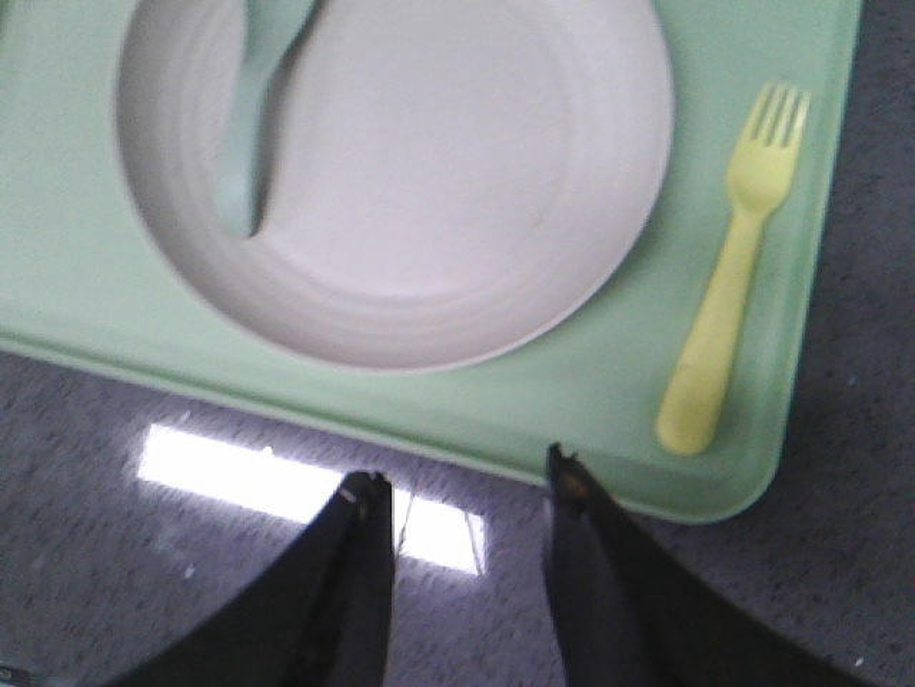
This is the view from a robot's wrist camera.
The left/right gap between the gripper fingers and the tray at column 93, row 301 measures 16.4 centimeters to the left.
Centering the tool tip on the fork at column 764, row 161 calls for a sideways translation of 12.6 centimeters to the right.
The Euclidean distance from the gripper fingertips to the plate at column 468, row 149 is 22.1 centimeters.
The range from the camera to the fork at column 764, row 161 is 29.8 centimeters.
